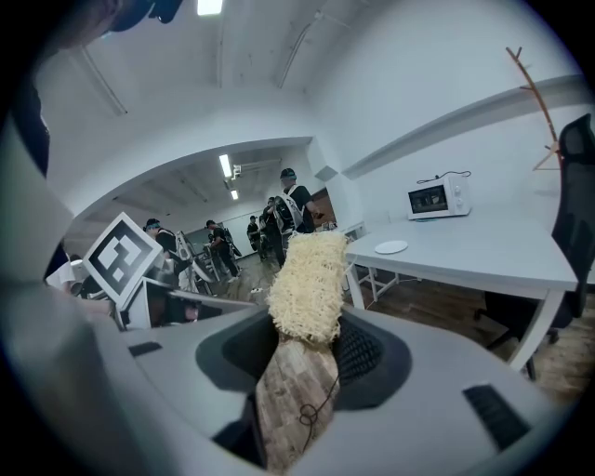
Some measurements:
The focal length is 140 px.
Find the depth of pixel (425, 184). 71.5 centimetres
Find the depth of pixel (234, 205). 508.6 centimetres
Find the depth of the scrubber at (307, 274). 10.0 centimetres
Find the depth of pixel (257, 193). 535.0 centimetres
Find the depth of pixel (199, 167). 316.5 centimetres
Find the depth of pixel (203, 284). 264.4 centimetres
